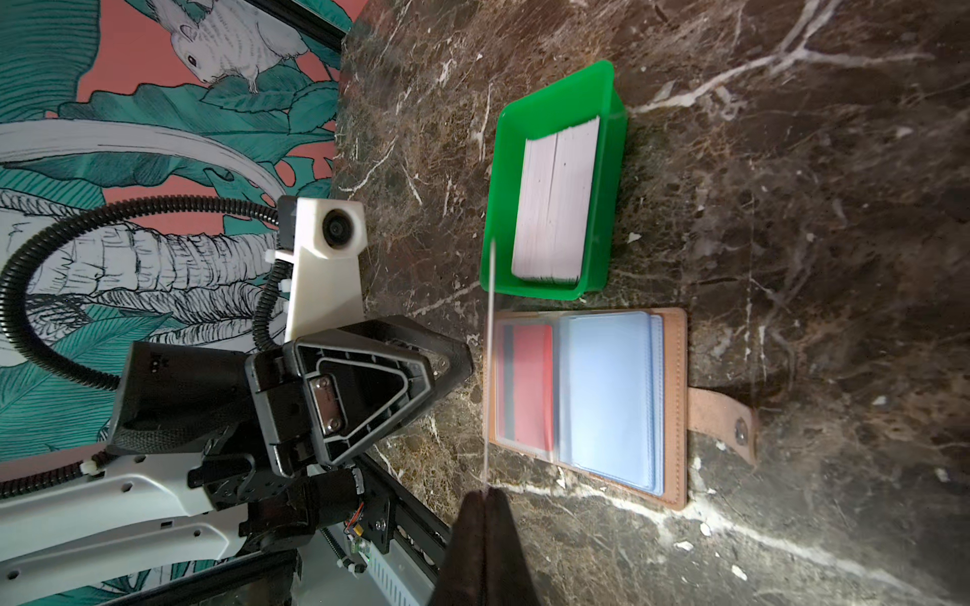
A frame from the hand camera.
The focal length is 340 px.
The true width of the green tray @ (581, 97) is nine centimetres.
From the viewpoint of this photo, the green tray @ (581, 97) is twenty-two centimetres away.
